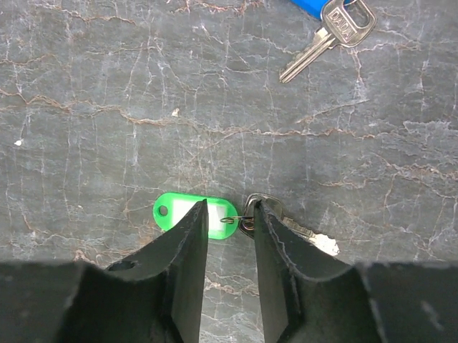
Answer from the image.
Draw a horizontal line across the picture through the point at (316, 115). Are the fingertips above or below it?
In the picture, the fingertips are below the point at (316, 115).
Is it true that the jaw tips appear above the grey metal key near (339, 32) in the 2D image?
No.
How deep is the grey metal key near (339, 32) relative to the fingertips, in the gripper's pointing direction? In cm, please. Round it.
7 centimeters.
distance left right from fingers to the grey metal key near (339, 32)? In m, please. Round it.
0.05 meters right or so.
